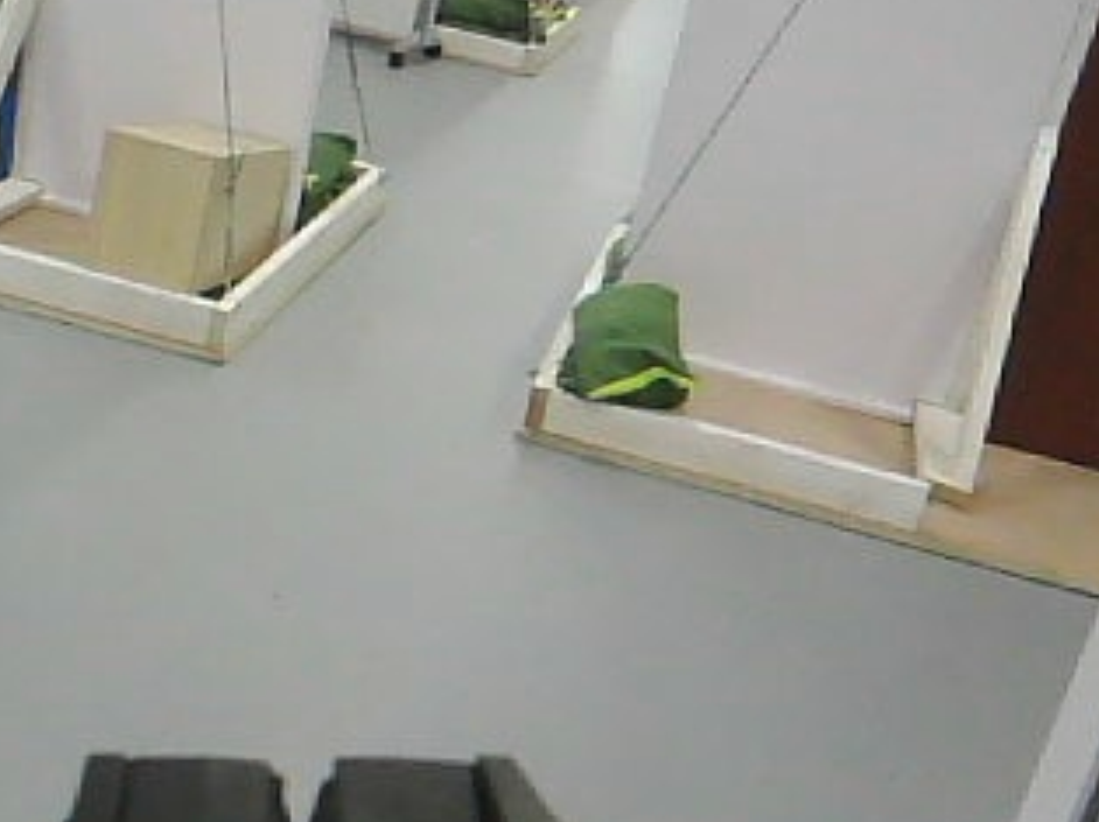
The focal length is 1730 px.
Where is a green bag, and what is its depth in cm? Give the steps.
Pixel: (624, 358)
Edges: (568, 346), (677, 346)
Apparent span = 677 - 568 = 109 px
Real span ~ 17.1 cm
Depth = focal length * real span / apparent span = 1730 * 17.1 / 109 = 271.4 cm
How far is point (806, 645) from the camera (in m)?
2.271
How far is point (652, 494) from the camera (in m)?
2.629
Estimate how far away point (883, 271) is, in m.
3.072
